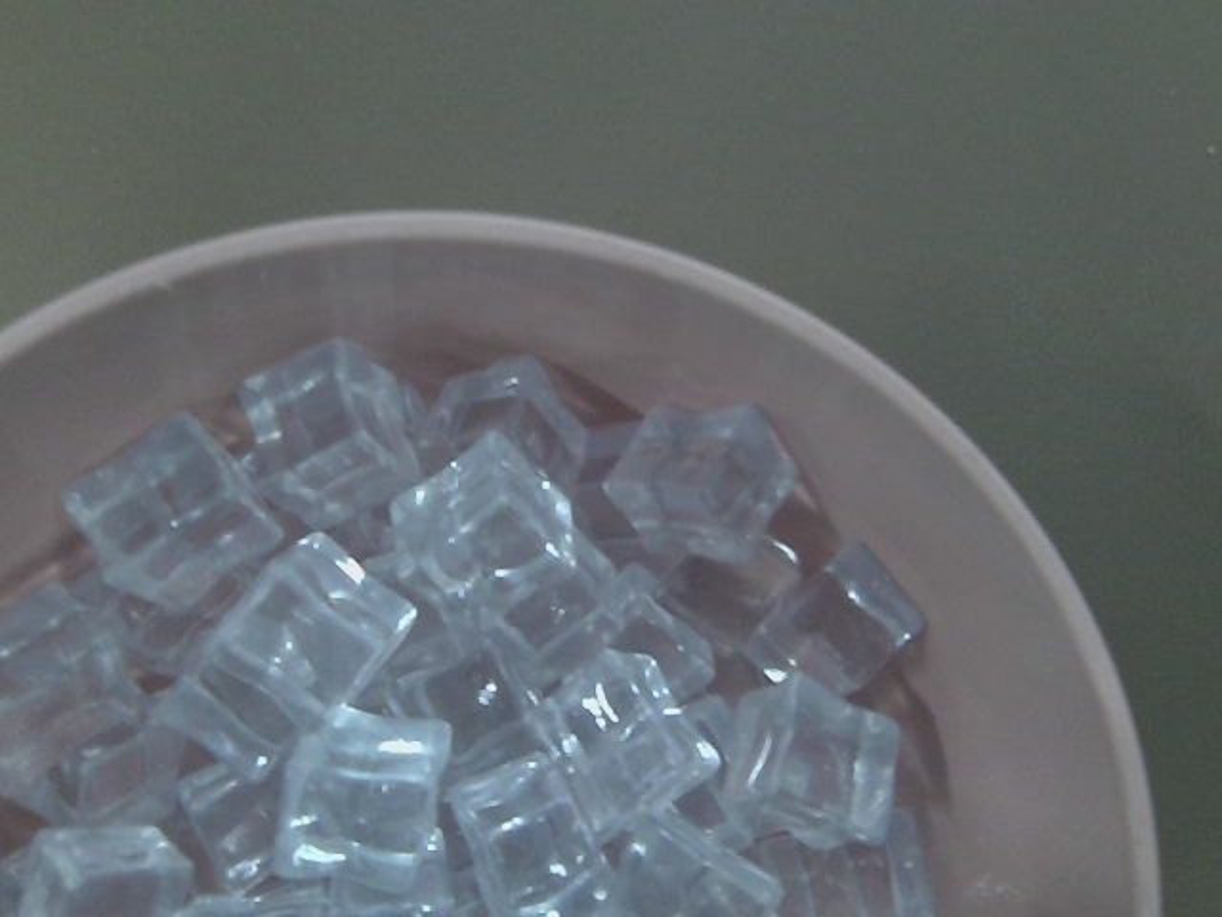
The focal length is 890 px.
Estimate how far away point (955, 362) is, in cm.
22.4
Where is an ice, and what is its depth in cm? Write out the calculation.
Pixel: (172, 514)
Edge pixels: (101, 566), (241, 470)
Size in the image = √((241 - 101)² + (566 - 470)²) = 170 px
Real size ≈ 2.8 cm
Distance from the camera = focal length · real size / size in the image = 890 · 2.8 / 170 = 14.7 cm
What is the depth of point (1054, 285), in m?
0.226
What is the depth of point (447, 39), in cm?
21.2
